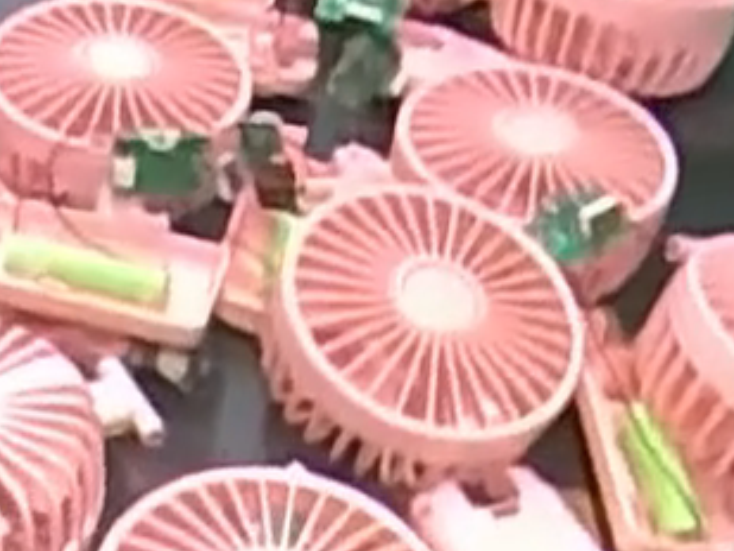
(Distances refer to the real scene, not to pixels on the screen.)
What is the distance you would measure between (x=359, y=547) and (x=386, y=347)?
0.078m

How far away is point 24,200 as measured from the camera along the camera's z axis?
1.828ft

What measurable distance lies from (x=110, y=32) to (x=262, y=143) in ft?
0.306

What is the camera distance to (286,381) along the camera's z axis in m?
0.515

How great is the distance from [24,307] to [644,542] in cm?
18.4

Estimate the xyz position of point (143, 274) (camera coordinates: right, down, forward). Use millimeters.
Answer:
(-66, 0, 535)

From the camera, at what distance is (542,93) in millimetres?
652

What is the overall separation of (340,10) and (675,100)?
136 millimetres

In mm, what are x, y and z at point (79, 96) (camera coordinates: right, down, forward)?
(-93, -58, 588)

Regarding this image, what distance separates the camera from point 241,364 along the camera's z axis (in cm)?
56.3

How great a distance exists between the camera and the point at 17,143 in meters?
0.568

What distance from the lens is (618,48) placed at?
26.91 inches

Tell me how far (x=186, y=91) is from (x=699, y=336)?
193mm

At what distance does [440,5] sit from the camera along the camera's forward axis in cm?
70.8

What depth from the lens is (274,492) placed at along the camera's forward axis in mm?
473

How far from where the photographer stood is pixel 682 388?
1.735 ft

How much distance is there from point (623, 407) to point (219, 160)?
5.62 inches

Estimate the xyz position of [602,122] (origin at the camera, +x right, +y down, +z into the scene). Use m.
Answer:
(0.078, -0.051, 0.636)
